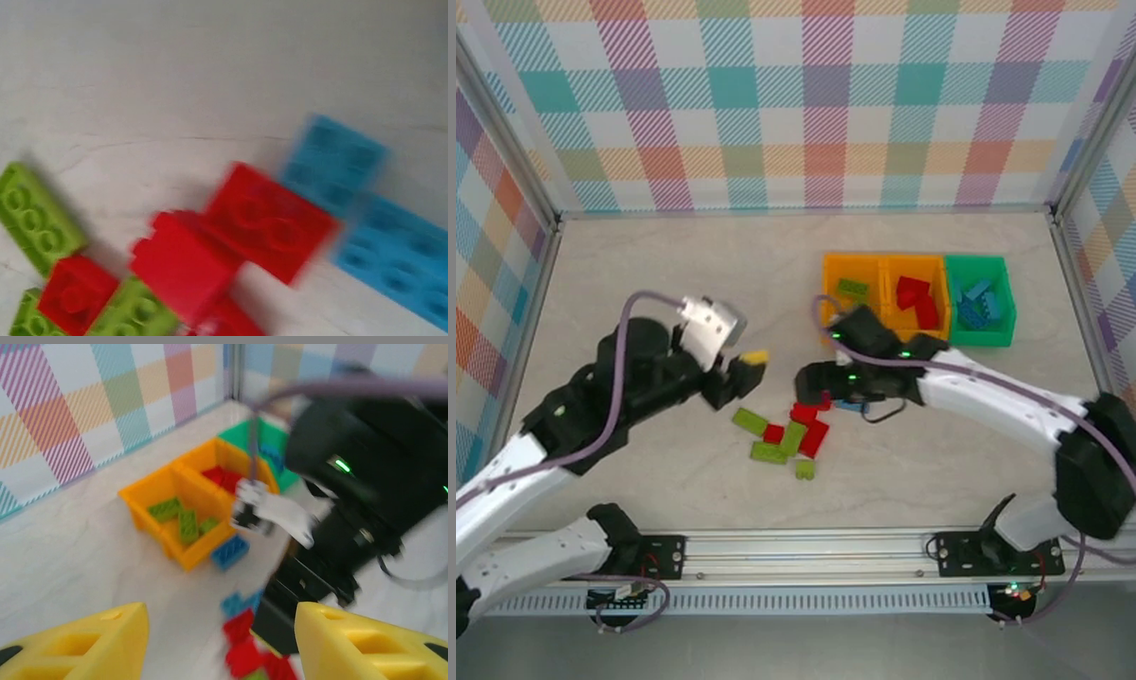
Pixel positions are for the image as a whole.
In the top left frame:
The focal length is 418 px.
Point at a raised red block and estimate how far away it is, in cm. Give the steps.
Position in the image: (183, 259)
Endpoints: (151, 231), (218, 294)
Size in the image = √((218 − 151)² + (294 − 231)²) = 92 px
Real size ≈ 3.9 cm
Depth = focal length × real size ÷ size in the image = 418 × 3.9 ÷ 92 = 17.7 cm
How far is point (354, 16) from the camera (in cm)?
17.1
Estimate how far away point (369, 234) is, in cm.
15.6
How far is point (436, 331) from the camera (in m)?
0.166
